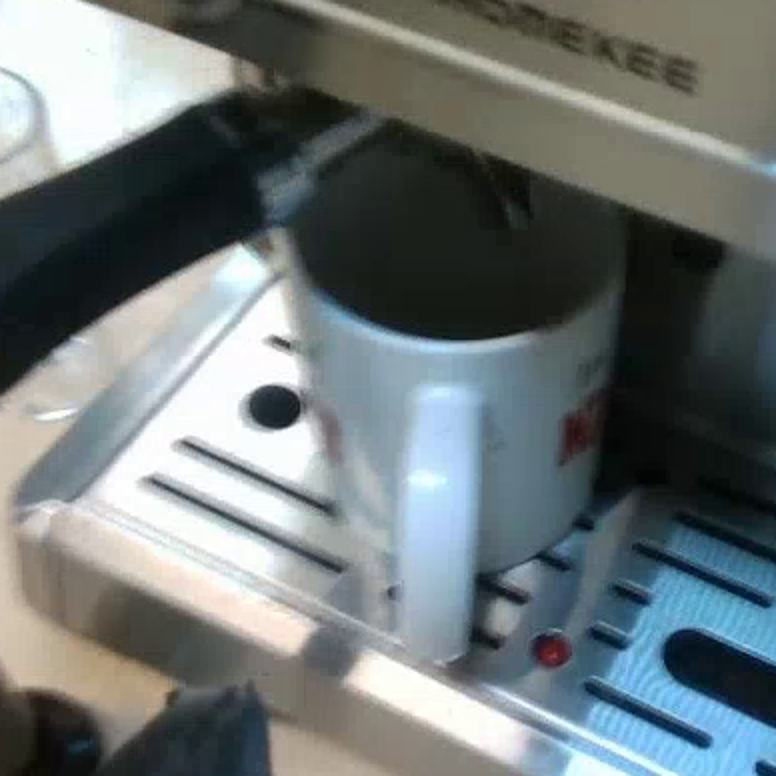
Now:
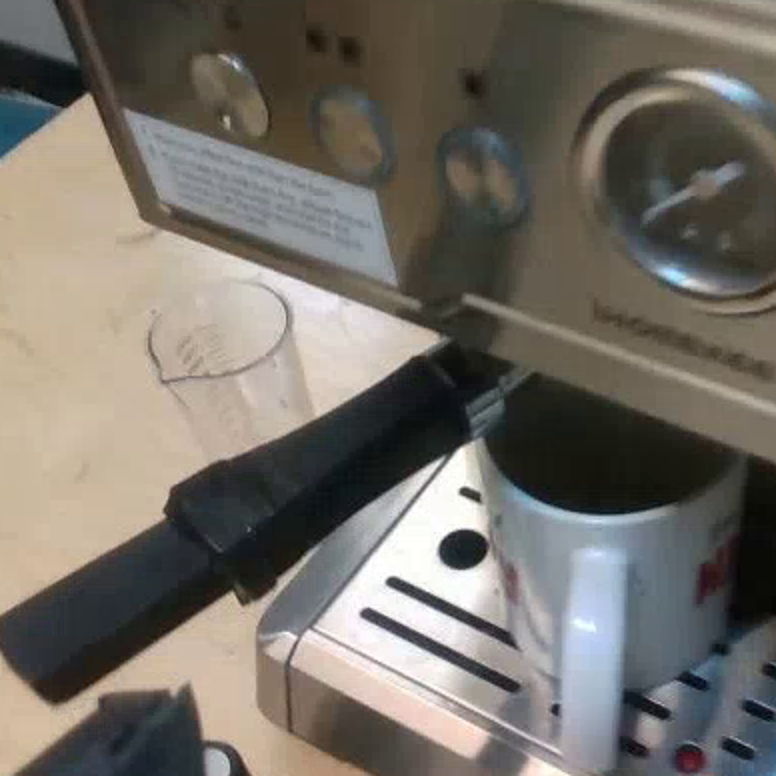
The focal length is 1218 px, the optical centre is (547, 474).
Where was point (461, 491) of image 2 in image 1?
[271, 338]
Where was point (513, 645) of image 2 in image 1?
[337, 516]
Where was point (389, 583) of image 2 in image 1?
[178, 445]
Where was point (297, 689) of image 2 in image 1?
[65, 571]
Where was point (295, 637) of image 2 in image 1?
[58, 508]
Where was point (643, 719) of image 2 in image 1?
[497, 603]
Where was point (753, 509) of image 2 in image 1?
[625, 359]
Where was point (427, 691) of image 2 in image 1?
[230, 572]
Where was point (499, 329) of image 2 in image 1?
[292, 32]
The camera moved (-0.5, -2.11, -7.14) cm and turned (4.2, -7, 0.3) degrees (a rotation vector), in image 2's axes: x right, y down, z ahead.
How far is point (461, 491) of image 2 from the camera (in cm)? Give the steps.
Same point in image 1: (271, 338)
Lens distortion: small
With the camera's turn undone = (271, 338) rotated by (-4.2, 7, -0.3) degrees = (425, 431)
Shift in y = 431 - 491 = -60 px
Pixels from centre = 431 - 474 = -43 px
Depth = (focal length * move down - pixels from centre * move ahead) / shift = (1218 * (-2.11) - (-43) * (-7.14)) / (-60) = (-2569.98 - 307.02) / (-60) = -2877 / (-60) = 48.0 cm
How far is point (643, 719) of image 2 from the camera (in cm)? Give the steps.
Same point in image 1: (497, 603)
Lens distortion: small
With the camera's turn undone = (497, 603) rotated by (-4.2, 7, -0.3) degrees = (647, 695)
Shift in y = 695 - 719 = -24 px
Pixels from centre = 695 - 474 = 221 px
Depth = (focal length * move down - pixels from centre * move ahead) / shift = (1218 * (-2.11) - 221 * (-7.14)) / (-24) = (-2569.98 - (-1577.94)) / (-24) = -992.04 / (-24) = 41.3 cm
